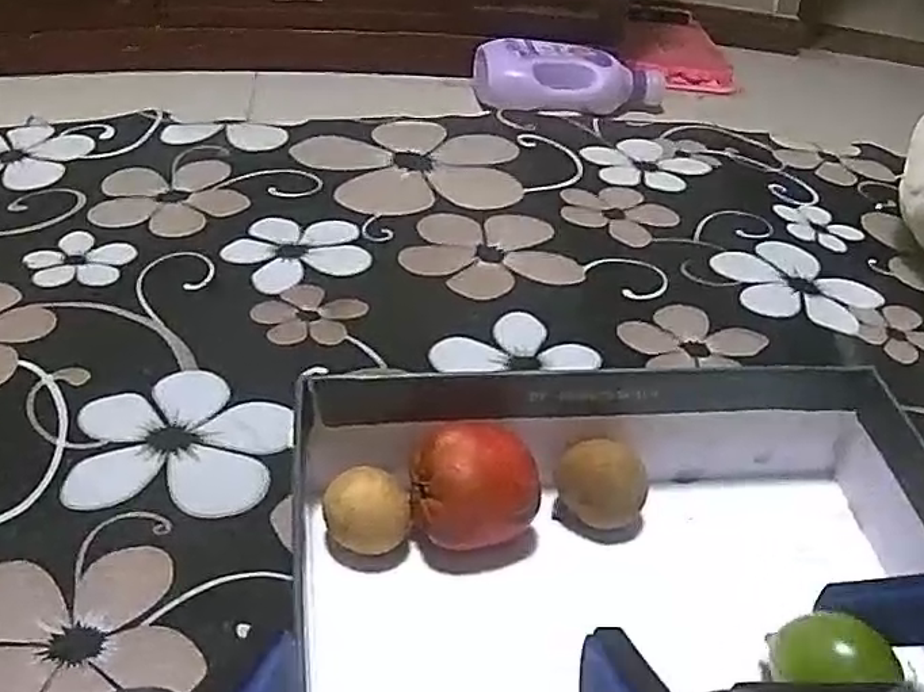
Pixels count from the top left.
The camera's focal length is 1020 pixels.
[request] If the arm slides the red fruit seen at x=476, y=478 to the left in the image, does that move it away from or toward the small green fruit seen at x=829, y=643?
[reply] Away from.
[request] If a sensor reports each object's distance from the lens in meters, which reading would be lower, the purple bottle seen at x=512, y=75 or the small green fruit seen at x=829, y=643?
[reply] The small green fruit.
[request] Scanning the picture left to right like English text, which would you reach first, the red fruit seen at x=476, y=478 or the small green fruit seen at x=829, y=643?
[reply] The red fruit.
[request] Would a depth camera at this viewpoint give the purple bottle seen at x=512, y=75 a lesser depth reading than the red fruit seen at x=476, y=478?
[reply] No.
